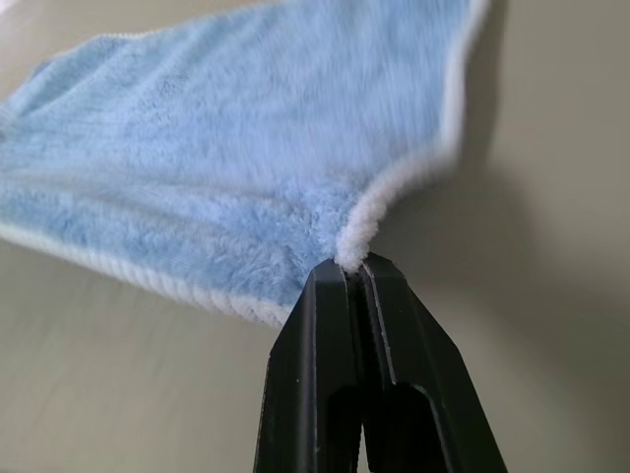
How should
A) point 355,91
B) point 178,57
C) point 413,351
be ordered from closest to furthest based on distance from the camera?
point 413,351 < point 355,91 < point 178,57

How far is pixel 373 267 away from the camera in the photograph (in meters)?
0.08

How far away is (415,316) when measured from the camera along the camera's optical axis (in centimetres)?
6.8

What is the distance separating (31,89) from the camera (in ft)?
1.00

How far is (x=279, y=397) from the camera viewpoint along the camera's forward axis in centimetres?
5.8

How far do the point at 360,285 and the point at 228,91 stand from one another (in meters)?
0.16

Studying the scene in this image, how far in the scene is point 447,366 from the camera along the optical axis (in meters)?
0.06

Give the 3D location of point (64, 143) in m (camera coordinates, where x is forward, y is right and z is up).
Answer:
(0.250, -0.159, 0.060)

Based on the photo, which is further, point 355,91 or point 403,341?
point 355,91

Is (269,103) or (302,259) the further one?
(269,103)

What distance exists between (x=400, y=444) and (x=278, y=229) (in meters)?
0.07

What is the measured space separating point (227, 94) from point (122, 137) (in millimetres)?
72

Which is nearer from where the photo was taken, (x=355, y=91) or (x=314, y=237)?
(x=314, y=237)

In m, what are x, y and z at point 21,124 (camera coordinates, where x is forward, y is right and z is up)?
(0.293, -0.220, 0.085)

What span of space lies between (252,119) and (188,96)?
6.1 cm

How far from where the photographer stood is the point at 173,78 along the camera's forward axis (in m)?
0.23

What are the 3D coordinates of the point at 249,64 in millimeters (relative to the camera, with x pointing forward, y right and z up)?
(206, -32, 91)

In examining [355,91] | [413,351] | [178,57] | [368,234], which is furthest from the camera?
[178,57]

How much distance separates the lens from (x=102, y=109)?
25.4 centimetres

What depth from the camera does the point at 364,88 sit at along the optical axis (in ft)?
0.52

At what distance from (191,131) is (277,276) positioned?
12.3 centimetres

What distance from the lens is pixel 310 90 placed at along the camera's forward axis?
0.17m
